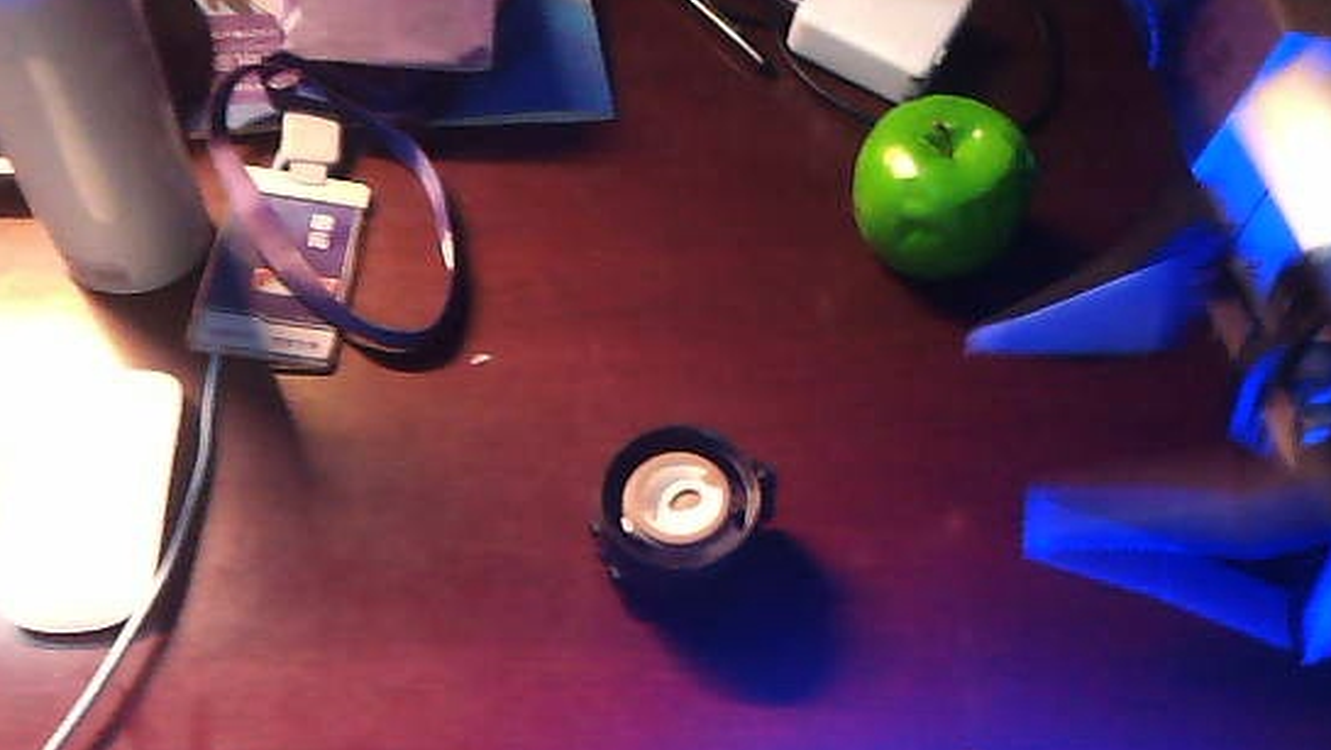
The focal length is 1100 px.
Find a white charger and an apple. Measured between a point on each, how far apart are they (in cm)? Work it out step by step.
White charger: pixel (875, 20), depth ~ 59.8 cm
Apple: pixel (946, 167), depth ~ 49.1 cm
Gap in the image plane ~ 10.4 cm
Depth gap = 59.8 - 49.1 = 10.7 cm
Distance = sqrt(gap in the image plane**2 + depth gap**2) = sqrt(10.4**2 + 10.7**2) = 14.9 cm
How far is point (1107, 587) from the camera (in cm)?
46.5
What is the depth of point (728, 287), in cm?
52.9
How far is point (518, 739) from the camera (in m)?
0.407
